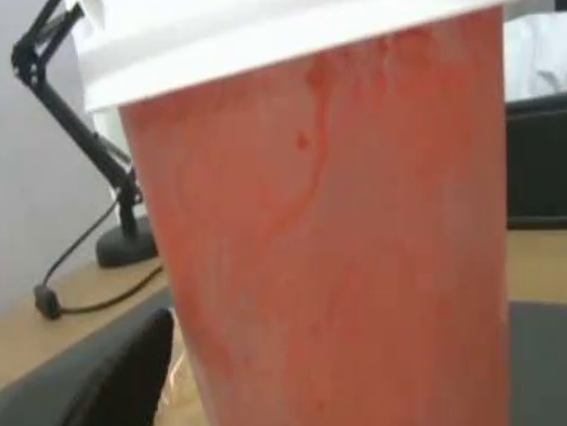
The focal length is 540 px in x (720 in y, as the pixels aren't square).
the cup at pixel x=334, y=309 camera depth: 8.5 cm.
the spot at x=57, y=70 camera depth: 118.0 cm.
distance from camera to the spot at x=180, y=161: 8.8 cm.
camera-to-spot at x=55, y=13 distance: 84.9 cm.
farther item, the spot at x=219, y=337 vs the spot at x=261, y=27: The spot at x=219, y=337.
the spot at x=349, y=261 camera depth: 8.3 cm.
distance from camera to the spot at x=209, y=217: 8.8 cm.
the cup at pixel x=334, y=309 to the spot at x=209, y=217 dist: 2.3 cm.
